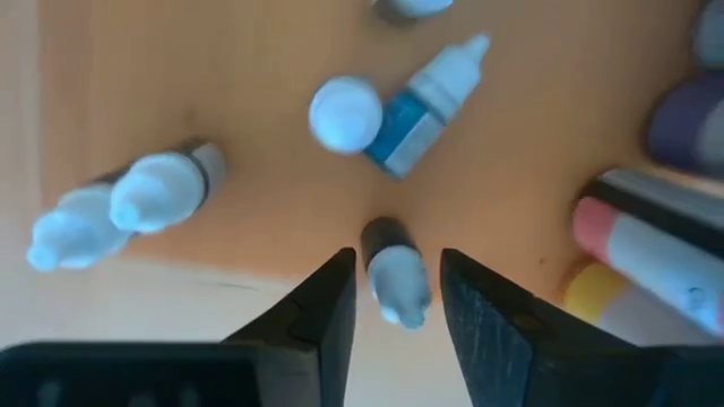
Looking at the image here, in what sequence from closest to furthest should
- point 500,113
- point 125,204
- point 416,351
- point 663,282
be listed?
1. point 125,204
2. point 663,282
3. point 500,113
4. point 416,351

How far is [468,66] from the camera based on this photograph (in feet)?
0.349

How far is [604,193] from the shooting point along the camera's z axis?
0.128 meters

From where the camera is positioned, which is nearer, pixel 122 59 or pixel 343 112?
pixel 343 112

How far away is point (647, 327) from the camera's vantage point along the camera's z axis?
4.55 inches

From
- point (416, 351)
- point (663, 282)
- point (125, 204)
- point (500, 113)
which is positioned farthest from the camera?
point (416, 351)

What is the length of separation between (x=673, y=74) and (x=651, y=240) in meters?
0.066

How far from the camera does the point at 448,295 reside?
9.4 centimetres

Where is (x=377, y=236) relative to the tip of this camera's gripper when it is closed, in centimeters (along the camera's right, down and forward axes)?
(-0.5, -0.7, 1.0)

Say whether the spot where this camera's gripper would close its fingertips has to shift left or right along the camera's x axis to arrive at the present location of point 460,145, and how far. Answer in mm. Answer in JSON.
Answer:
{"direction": "right", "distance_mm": 25}

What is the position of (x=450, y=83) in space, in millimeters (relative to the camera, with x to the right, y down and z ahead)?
(26, -34, 104)

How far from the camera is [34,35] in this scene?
0.104 m

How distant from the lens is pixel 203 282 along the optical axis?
136mm

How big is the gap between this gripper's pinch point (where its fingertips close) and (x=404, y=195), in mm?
32

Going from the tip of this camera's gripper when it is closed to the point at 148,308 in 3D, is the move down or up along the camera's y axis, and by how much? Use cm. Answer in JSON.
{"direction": "down", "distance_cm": 2.1}

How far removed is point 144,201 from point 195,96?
0.155ft

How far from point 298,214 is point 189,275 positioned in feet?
0.153

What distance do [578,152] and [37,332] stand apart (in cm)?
21.2

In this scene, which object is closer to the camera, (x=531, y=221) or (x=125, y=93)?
(x=125, y=93)

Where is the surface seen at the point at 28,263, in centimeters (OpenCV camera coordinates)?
(-11.5, 2.1, 12.6)

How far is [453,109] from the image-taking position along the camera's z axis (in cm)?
10.4

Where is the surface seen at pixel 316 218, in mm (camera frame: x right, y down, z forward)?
(-16, 6, 132)

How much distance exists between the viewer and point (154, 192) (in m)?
0.082

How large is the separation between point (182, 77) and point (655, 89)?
6.34 inches

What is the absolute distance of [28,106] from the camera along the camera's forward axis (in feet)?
0.362

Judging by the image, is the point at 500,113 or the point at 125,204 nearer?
the point at 125,204

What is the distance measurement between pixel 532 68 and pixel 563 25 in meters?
0.016
